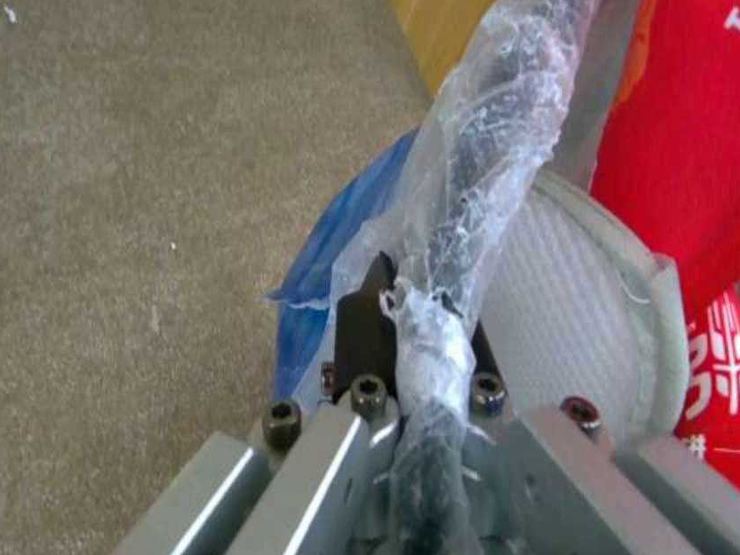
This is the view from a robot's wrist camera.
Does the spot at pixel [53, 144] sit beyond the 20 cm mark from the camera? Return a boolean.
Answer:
True
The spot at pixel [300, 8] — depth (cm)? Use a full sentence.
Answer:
The range from the camera to the spot at pixel [300, 8] is 57.6 cm.
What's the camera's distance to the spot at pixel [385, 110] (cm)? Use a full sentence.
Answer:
Along the camera's viewing axis, the spot at pixel [385, 110] is 56.6 cm out.
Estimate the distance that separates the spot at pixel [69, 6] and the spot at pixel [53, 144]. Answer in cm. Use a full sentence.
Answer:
The Euclidean distance from the spot at pixel [69, 6] to the spot at pixel [53, 144] measures 13.7 cm.
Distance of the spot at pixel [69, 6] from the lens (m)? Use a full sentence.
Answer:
The spot at pixel [69, 6] lies at roughly 0.439 m from the camera.
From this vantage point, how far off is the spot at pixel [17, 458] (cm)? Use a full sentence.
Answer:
The distance from the camera to the spot at pixel [17, 458] is 29.0 cm.
